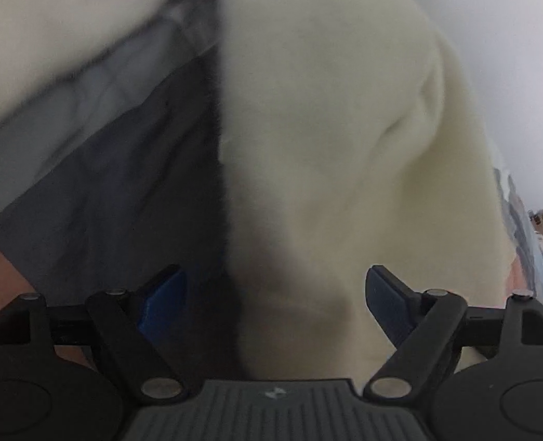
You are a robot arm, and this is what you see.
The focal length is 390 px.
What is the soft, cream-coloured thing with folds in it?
A piece of cloth
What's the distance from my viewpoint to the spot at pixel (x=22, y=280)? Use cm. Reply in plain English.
I'd say 12.3 centimeters.
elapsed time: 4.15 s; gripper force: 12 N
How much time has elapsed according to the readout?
The elapsed time is 4.15 s.
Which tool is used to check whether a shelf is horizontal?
A spirit level
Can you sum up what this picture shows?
A robot gripper's black fingers are held open in front of a cream-coloured, soft-looking cloth, with dark grey material to its left.
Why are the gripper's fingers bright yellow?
They aren't; they're black.
